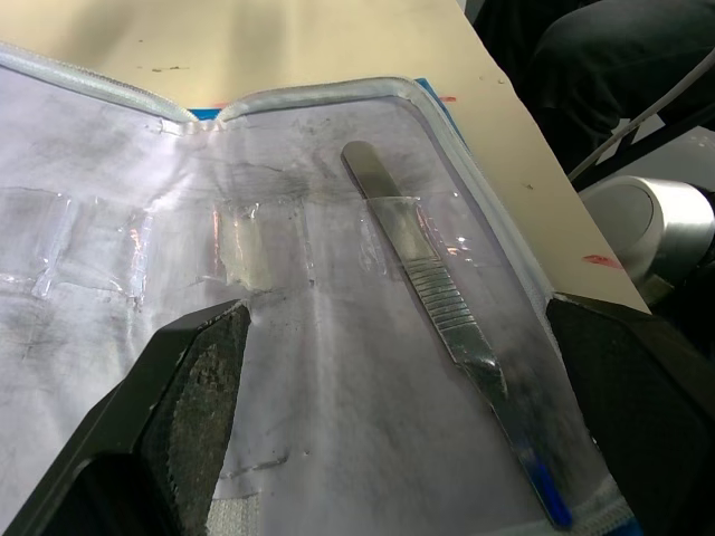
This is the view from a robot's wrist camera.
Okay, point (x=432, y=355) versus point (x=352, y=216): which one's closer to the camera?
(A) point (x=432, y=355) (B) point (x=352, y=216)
(A)
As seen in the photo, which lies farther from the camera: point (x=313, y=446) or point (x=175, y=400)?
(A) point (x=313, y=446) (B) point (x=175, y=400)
(A)
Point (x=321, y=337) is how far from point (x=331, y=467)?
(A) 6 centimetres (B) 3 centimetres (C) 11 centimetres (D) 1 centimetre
(B)
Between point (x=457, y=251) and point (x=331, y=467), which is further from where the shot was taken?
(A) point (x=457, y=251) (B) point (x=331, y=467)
(A)
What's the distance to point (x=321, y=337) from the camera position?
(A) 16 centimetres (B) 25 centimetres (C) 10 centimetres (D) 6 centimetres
(C)
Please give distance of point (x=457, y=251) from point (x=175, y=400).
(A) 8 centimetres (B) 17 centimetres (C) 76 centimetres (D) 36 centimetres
(A)
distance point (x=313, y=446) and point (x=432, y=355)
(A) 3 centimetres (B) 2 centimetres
(A)
